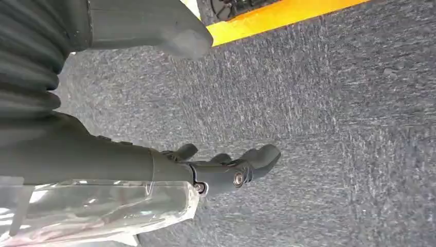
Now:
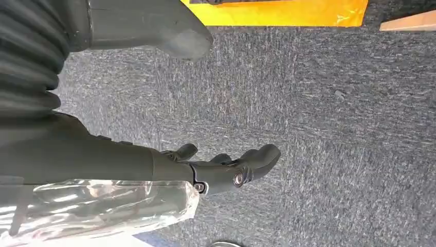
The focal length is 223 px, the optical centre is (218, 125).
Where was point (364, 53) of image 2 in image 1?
[407, 20]
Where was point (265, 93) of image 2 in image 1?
[302, 94]
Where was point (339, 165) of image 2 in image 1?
[414, 153]
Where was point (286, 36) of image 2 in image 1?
[310, 29]
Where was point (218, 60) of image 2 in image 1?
[243, 74]
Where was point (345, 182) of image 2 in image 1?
[429, 173]
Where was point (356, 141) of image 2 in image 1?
[427, 120]
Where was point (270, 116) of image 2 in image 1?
[313, 117]
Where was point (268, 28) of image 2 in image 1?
[288, 26]
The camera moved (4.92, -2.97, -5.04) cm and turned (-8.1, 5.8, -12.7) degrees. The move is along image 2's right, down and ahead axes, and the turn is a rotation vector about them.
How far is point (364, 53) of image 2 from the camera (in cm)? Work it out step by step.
In image 1: (407, 20)
Lens distortion: small
Corrected for the turn = (407, 20) rotated by (8.1, -5.8, 12.7) degrees = (402, 32)
Shift in x = 402 − 364 = 38 px
Pixels from centre = 402 − 218 = 184 px
Depth = (focal length × move right − pixels from centre × move ahead) / shift = (223 × 4.92 − 184 × (-5.04)) / 38 = (1097.16 − (-927.36)) / 38 = 2024.52 / 38 = 53.3 cm
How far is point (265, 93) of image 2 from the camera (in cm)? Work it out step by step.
In image 1: (302, 94)
Lens distortion: small
Corrected for the turn = (302, 94) rotated by (8.1, -5.8, 12.7) degrees = (287, 80)
Shift in x = 287 − 265 = 22 px
Pixels from centre = 287 − 218 = 69 px
Depth = (focal length × move right − pixels from centre × move ahead) / shift = (223 × 4.92 − 69 × (-5.04)) / 22 = (1097.16 − (-347.76)) / 22 = 1444.92 / 22 = 65.7 cm
